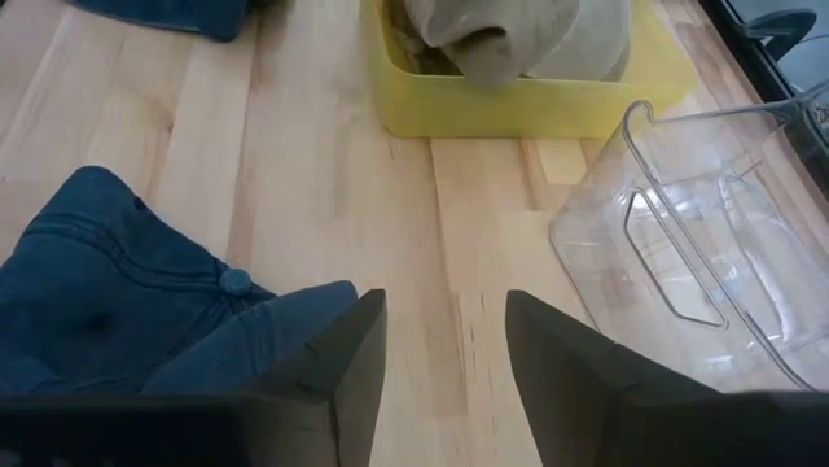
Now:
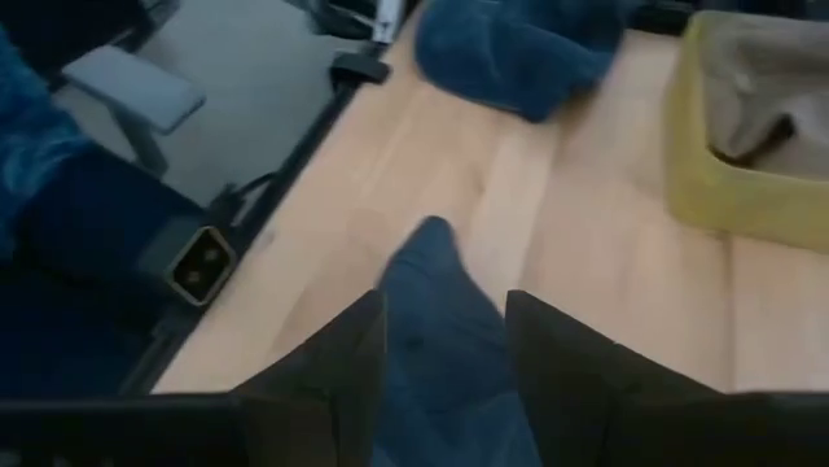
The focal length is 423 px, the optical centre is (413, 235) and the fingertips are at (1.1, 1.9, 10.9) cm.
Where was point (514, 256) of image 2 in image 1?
[221, 194]
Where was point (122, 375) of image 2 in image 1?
out of view
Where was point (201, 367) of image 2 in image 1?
out of view
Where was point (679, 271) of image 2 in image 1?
[392, 180]
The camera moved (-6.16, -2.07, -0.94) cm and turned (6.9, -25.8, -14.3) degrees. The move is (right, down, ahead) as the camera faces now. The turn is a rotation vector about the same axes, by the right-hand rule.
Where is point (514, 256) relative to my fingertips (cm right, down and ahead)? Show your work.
In image 1: (221, 194)
Lens distortion: small
Without the rotation = (221, 194) rotated by (-6.9, 25.8, 14.3) degrees = (430, 227)
Disparity in x = 430 - 514 = -84 px
Pixels from centre = 430 - 413 = 17 px
Depth = (focal length · move right - pixels from centre · move ahead) / disparity = (423 · (-6.16) - 17 · (-0.94)) / (-84) = (-2605.68 - (-15.98)) / (-84) = -2589.7 / (-84) = 30.8 cm
Right of the camera = (x - centre x) · depth / focal length = (514 - 413) · 30.8 / 423 = 7.4 cm
Down from the camera = (y - centre y) · depth / focal length = (256 - 235) · 30.8 / 423 = 1.5 cm
From the fingertips = (right, down, depth) - fingertips = (7.4, 1.5, 30.8) - (1.1, 1.9, 10.9) = (6.3, -0.4, 19.9) cm
Between the fingers? no
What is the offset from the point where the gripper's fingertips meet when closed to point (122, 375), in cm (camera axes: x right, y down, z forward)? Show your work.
In image 1: out of view, so can't triangulate
Depth by eye ≈ 26.8 cm
Right of the camera ≈ -18.7 cm
Down from the camera ≈ 9.0 cm
From the fingertips = (right, down, depth) - fingertips = (-18.7, 9.0, 26.8) - (1.1, 1.9, 10.9) = (-19.8, 7.1, 15.9) cm
Between the fingers? no
